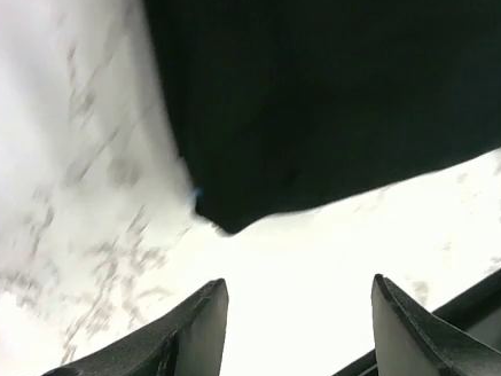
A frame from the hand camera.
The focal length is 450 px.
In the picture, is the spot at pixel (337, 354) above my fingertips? no
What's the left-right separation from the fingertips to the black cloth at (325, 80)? 12 millimeters to the right
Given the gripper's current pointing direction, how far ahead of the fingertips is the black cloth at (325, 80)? 105 millimeters
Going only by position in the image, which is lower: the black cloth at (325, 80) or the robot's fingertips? the robot's fingertips
